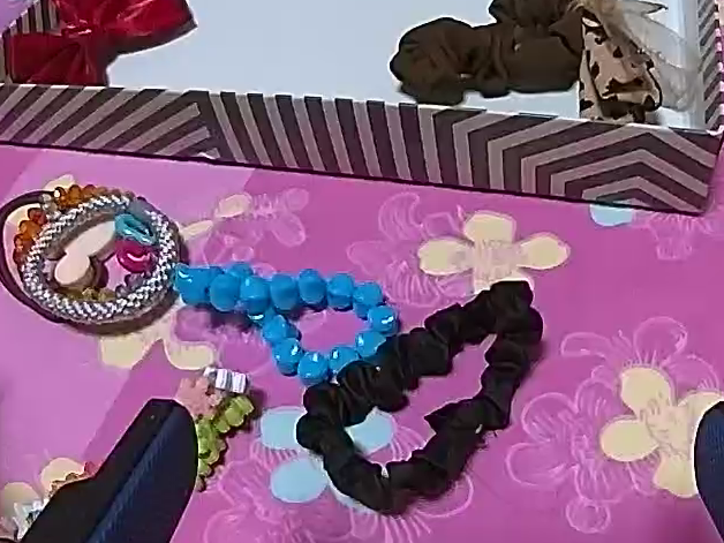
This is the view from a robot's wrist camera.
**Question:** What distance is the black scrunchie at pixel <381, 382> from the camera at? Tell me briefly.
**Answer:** Around 18.8 cm.

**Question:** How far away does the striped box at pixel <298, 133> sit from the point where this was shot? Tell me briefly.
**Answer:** The depth is 24.5 cm.

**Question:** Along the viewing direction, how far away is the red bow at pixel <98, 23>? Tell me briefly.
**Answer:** 32.6 cm from the camera.

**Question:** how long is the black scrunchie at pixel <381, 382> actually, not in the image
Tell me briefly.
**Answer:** That's around 6.6 cm.

